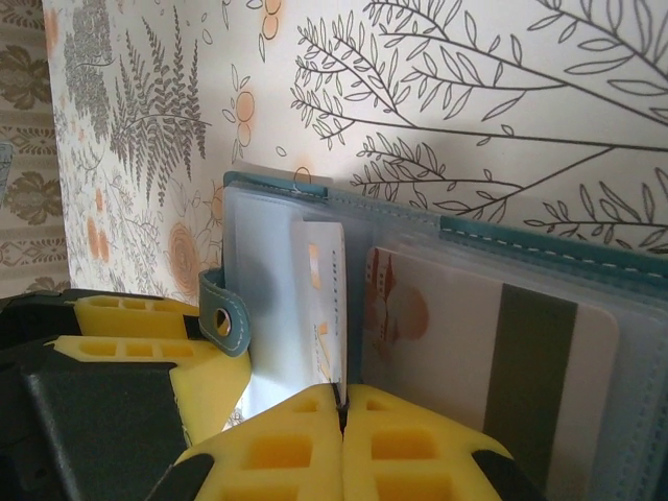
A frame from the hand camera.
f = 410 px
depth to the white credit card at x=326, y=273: 10 centimeters
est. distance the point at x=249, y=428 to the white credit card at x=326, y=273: 4 centimeters
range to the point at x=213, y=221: 18 centimeters
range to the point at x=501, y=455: 6 centimeters
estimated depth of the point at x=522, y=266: 8 centimeters
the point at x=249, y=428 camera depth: 7 centimeters
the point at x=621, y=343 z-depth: 6 centimeters
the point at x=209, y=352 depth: 14 centimeters
